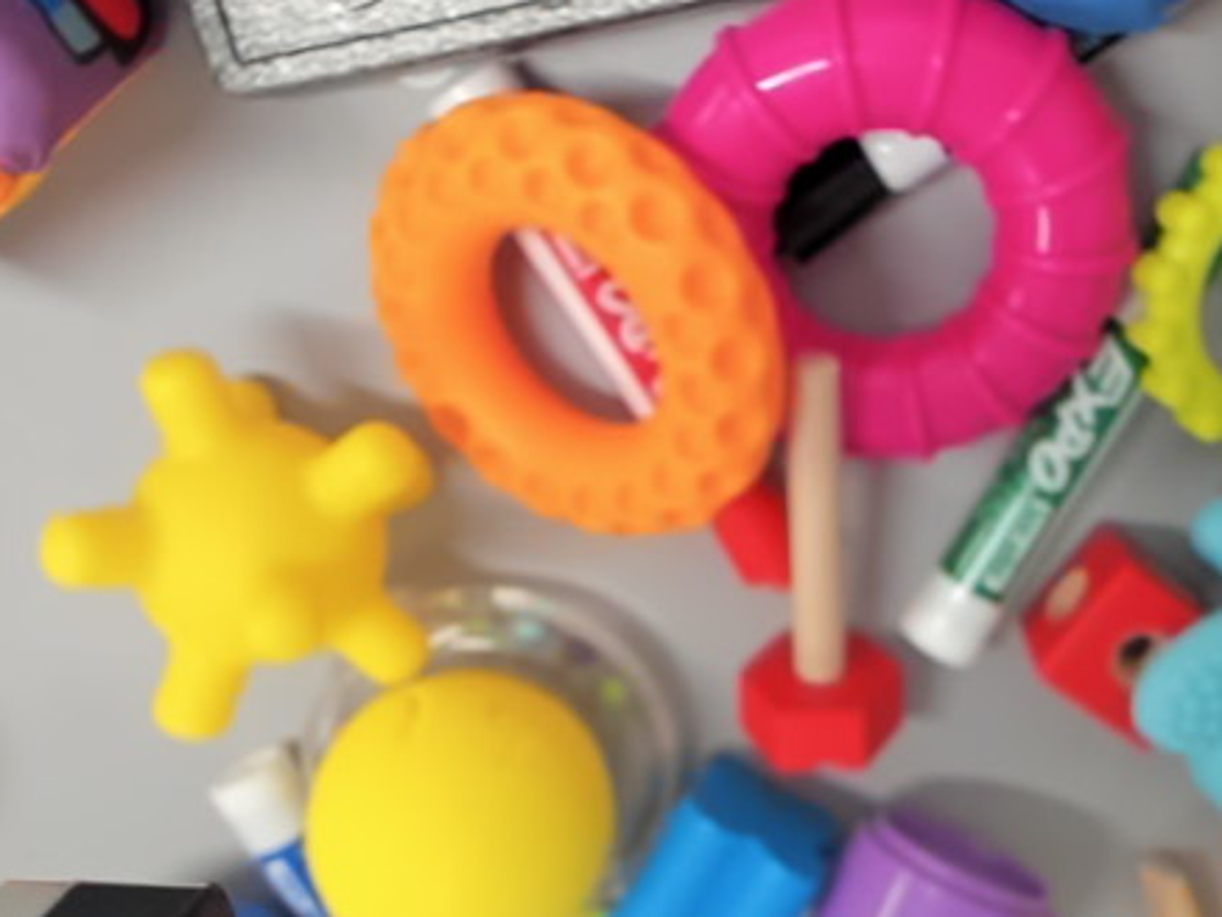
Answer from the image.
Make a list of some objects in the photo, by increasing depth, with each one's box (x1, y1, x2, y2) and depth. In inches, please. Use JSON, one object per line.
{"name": "orange ring toy", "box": [372, 92, 786, 534], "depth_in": 9.9}
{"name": "yellow spiky toy", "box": [42, 352, 431, 738], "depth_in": 10.5}
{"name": "expo marker", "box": [900, 324, 1144, 668], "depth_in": 12.1}

